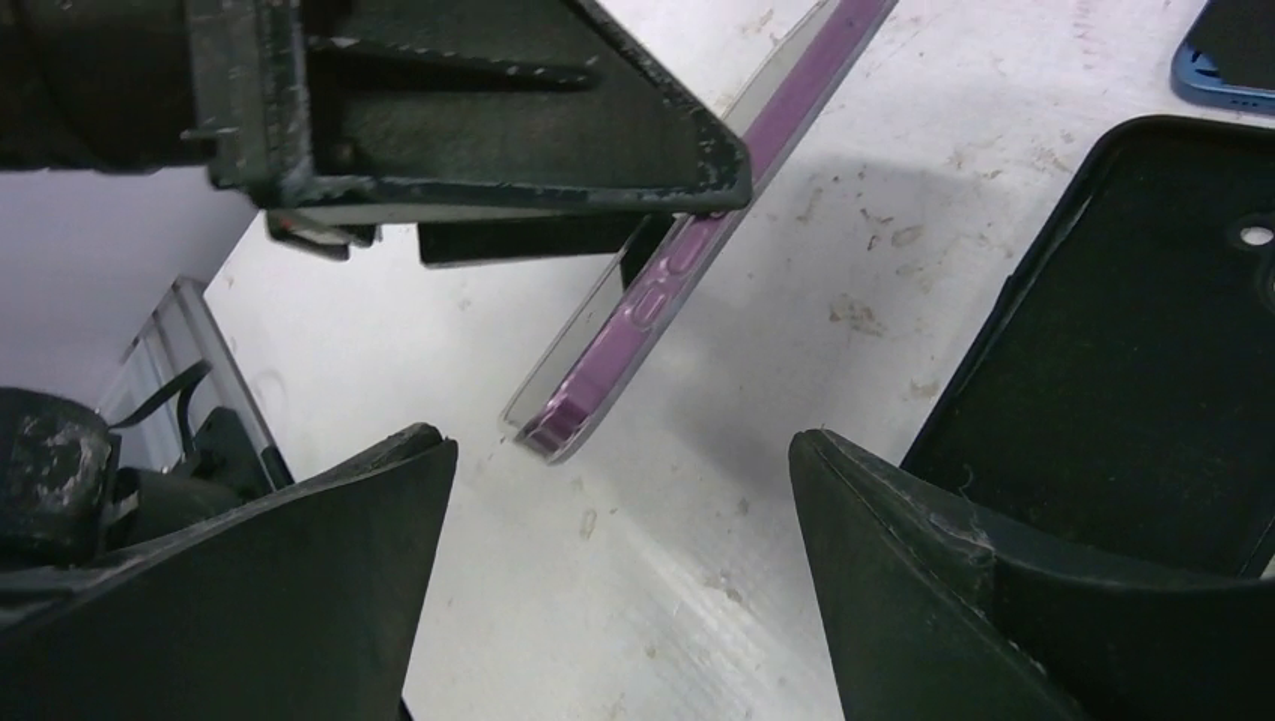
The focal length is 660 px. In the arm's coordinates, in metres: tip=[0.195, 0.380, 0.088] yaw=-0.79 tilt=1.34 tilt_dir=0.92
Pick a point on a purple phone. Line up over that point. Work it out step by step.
Purple phone: pixel (578, 382)
Spot straight below the gripper: (619, 439)
Error right in the picture ≈ 0.010 m (as if seen from straight overhead; perspective puts the point's pixel left of the landing spot)
Error up in the picture ≈ 0.001 m
Picture right, in the arm's axes = (cos(yaw), sin(yaw)) = (cos(-0.79), sin(-0.79)) = (0.704, -0.710)
Picture up, in the arm's axes = (-sin(yaw), cos(yaw)) = (0.710, 0.704)
Move = error right * picture right + error up * picture up = 0.010 * (0.704, -0.710) + 0.001 * (0.710, 0.704) = (0.008, -0.006) m
New position = tip + move = (0.195, 0.380) + (0.008, -0.006) = (0.203, 0.374) m
Distance to move = sqrt(0.008^2 + (-0.006)^2) = 0.010 m
Lined up before moving (within 0.02 m)? 0.010 < 0.02, so yes
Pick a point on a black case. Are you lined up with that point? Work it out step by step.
Black case: pixel (1099, 428)
Spot straight below the gripper: (619, 439)
Error right in the picture ≈ 0.097 m
Error up in the picture ≈ 0.008 m
Picture right, in the arm's axes = (cos(yaw), sin(yaw)) = (cos(-0.79), sin(-0.79)) = (0.704, -0.710)
Picture up, in the arm's axes = (-sin(yaw), cos(yaw)) = (0.710, 0.704)
Move = error right * picture right + error up * picture up = 0.097 * (0.704, -0.710) + 0.008 * (0.710, 0.704) = (0.074, -0.063) m
New position = tip + move = (0.195, 0.380) + (0.074, -0.063) = (0.269, 0.317) m
Distance to move = sqrt(0.074^2 + (-0.063)^2) = 0.097 m
Lined up (within 0.02 m)? 0.097 >= 0.02, so no
